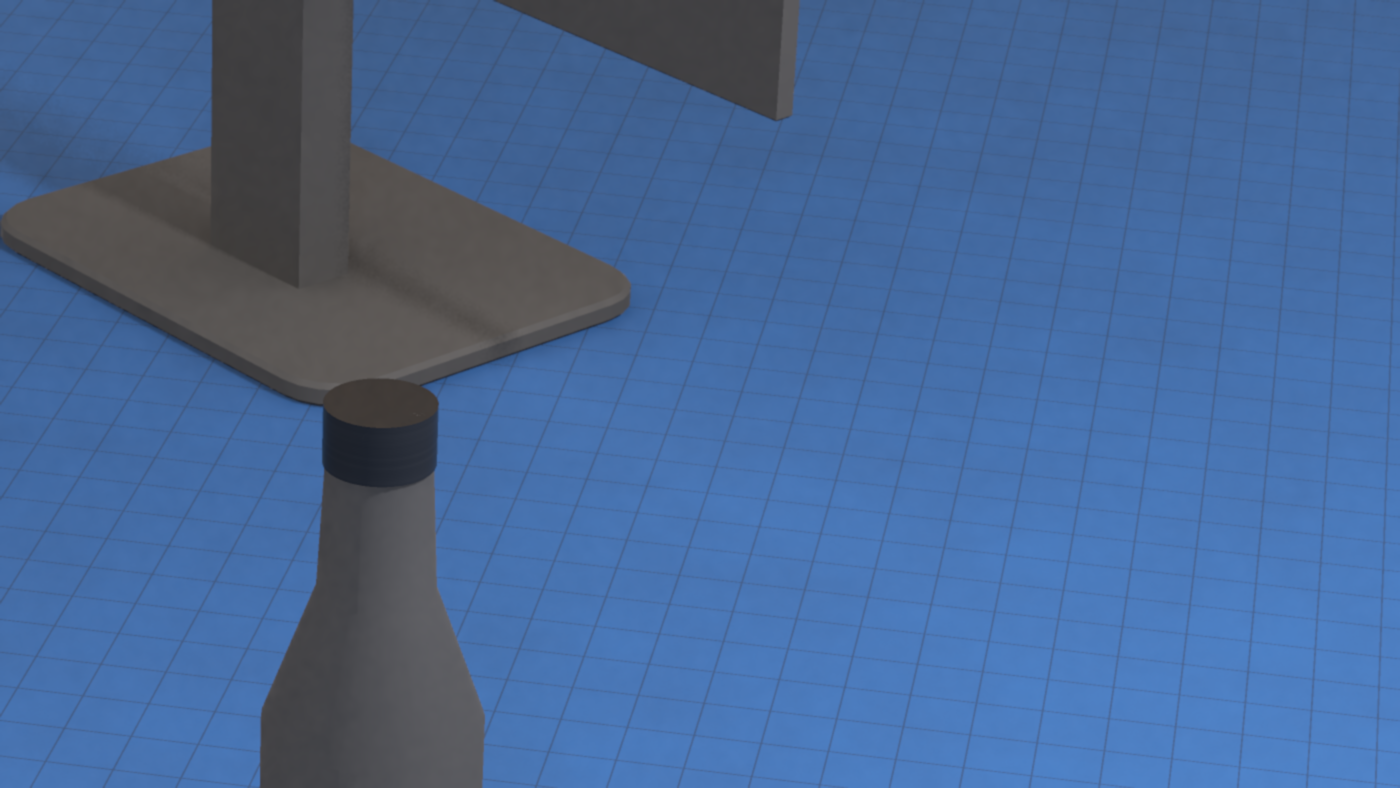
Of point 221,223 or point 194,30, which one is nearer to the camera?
point 221,223

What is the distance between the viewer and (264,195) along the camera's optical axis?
179.3 cm

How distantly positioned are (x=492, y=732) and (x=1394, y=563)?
0.353m

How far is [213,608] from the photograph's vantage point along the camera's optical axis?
5.158 ft

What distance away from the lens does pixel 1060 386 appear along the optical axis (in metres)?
1.772

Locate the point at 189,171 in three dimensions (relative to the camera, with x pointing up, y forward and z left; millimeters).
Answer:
(92, 1894, 211)

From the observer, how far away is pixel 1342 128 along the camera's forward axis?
203.3 centimetres

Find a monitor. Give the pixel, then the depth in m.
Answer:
(383, 247), 1.834 m

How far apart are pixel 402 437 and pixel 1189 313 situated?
28.24 inches

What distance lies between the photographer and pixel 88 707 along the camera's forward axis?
150.6 centimetres

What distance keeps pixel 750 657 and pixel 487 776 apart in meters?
0.123

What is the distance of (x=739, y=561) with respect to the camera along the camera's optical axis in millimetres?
1624

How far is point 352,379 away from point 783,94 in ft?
0.723

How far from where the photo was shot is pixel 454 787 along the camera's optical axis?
3.992ft

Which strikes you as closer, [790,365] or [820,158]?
[790,365]

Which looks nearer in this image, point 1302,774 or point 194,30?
point 1302,774

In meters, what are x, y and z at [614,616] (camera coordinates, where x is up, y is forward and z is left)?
(-0.077, 1.582, 0.029)

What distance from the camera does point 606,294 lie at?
1.804 metres
